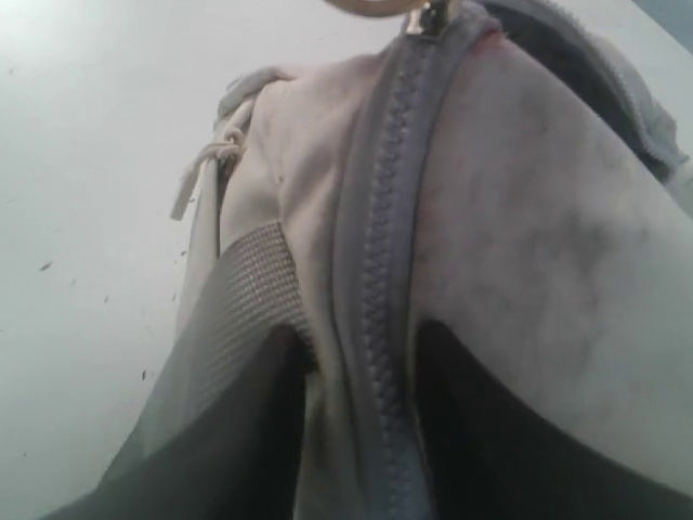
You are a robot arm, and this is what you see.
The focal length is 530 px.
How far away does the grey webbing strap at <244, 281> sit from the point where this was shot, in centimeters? Roughly 11.5 centimeters.
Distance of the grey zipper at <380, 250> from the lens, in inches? Roughly 4.0 inches.
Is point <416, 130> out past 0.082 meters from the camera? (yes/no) Yes.
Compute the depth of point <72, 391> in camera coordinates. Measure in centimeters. Roughly 21.8 centimeters.
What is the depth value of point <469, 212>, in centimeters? Roughly 11.3 centimeters.
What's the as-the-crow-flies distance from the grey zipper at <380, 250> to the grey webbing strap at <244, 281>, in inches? Roughly 1.3 inches.
